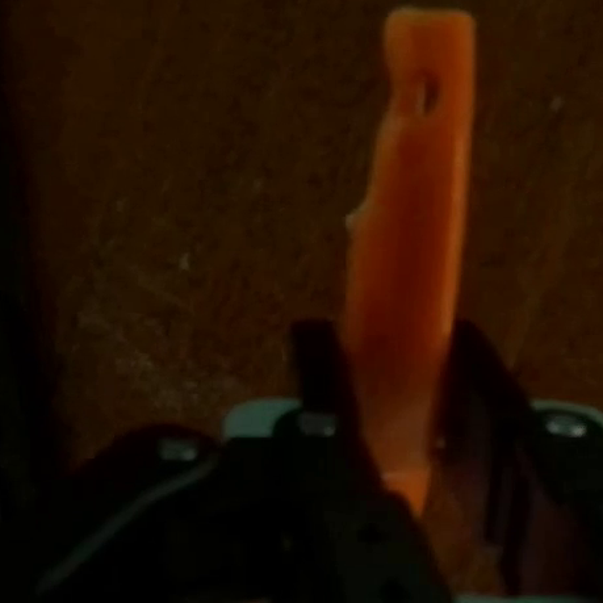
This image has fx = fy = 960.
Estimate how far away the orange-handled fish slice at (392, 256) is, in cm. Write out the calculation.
Actual span ~ 1.8 cm
Edge pixels: (349, 252), (460, 263)
Apparent span = sqrt((460 - 349)**2 + (263 - 252)**2) = 112 px
Depth = focal length * actual span / apparent span = 960 * 1.8 / 112 = 15.4 cm
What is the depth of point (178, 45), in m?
0.250
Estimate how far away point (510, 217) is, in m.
0.243
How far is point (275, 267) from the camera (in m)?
0.247
